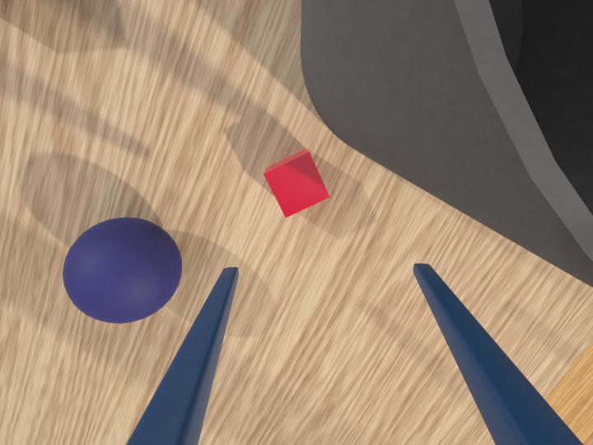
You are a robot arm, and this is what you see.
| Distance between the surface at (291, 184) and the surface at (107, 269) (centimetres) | 9.6 cm |
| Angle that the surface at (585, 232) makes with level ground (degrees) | 0 deg |
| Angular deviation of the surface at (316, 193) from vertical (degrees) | 90 deg |
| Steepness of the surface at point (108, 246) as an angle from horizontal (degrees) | 49 deg |
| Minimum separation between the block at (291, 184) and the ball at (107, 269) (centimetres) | 6.2 cm |
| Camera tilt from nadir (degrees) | 17 deg |
